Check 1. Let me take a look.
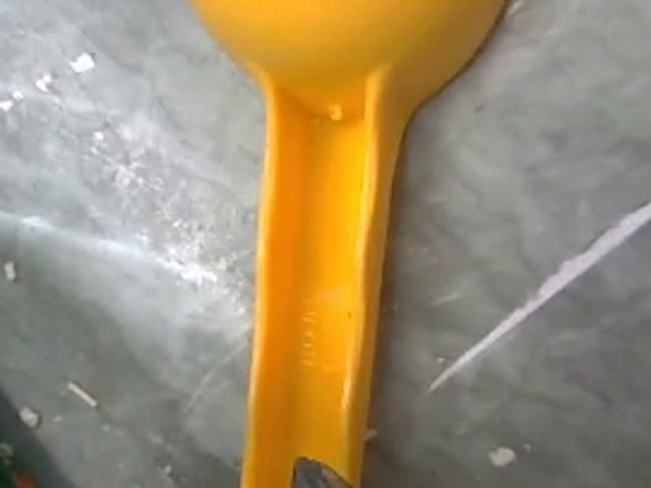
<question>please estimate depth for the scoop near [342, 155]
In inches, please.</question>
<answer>Roughly 7.0 in.</answer>
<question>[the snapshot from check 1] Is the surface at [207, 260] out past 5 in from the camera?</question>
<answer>Yes.</answer>
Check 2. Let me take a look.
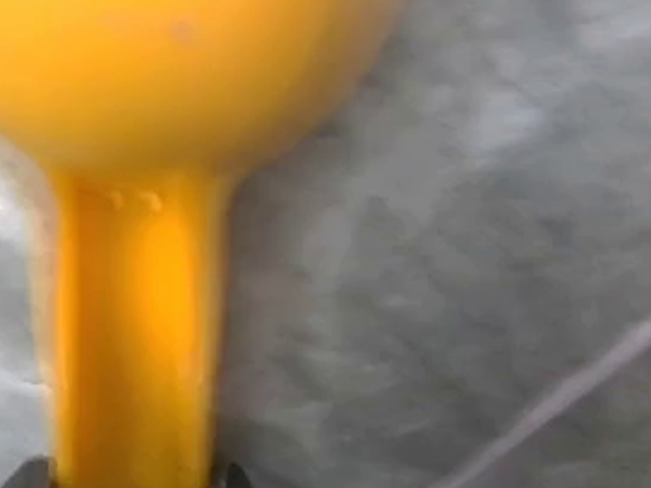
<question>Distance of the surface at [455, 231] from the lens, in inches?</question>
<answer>Roughly 5.6 in.</answer>
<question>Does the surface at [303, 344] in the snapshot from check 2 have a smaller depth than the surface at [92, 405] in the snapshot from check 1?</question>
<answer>Yes.</answer>
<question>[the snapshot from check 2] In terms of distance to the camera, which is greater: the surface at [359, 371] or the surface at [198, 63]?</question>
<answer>The surface at [359, 371].</answer>
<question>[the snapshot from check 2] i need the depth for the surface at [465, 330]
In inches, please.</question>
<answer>Roughly 5.7 in.</answer>
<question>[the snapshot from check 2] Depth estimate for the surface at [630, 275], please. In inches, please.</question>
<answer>Roughly 5.7 in.</answer>
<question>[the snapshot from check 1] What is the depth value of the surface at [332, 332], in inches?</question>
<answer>Roughly 7.2 in.</answer>
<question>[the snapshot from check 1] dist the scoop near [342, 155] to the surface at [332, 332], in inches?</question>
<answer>Roughly 1.3 in.</answer>
